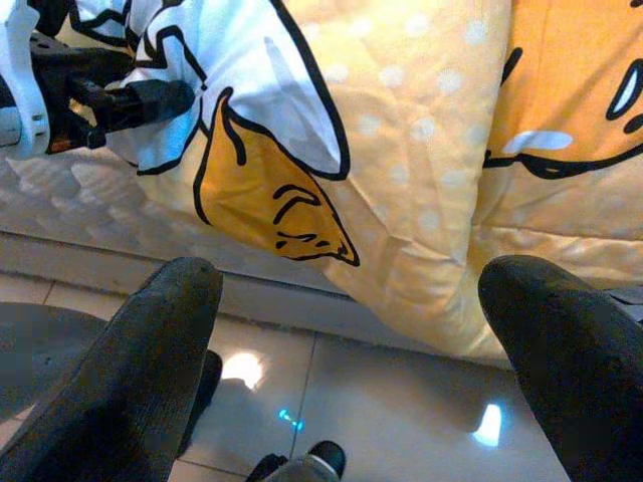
depth excess of the spot at pixel (132, 168) over the spot at pixel (523, 52)	13 centimetres
the spot at pixel (624, 371) depth value	6 centimetres
the spot at pixel (523, 52) → the spot at pixel (467, 17) length	6 centimetres
viewer distance to the spot at pixel (103, 234)	49 centimetres
the spot at pixel (567, 448) distance from lens	7 centimetres
the spot at pixel (467, 17) camera depth	18 centimetres
Distance (the spot at pixel (624, 371), the spot at pixel (274, 182))	23 centimetres
